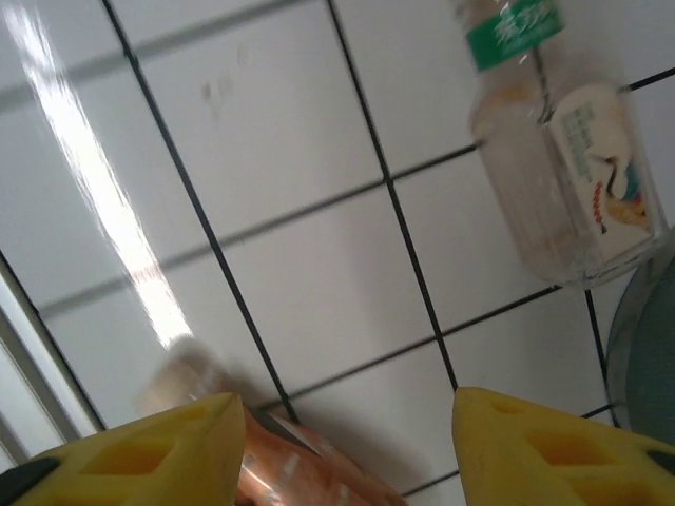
Operator: For the TCP to reach the brown bottle at (301, 480), what translation is needed in the TCP frame?
Robot: 1 in to the left, 5 in down, 3 in forward
Operator: Please give the horizontal and the vertical move that line up the jaws with the white-label bottle at (563, 179).
Robot: 4 in to the right, 1 in up
Operator: Compute the distance along the gripper's forward axis from the finger tips to the white-label bottle at (563, 179).
Robot: 4 in
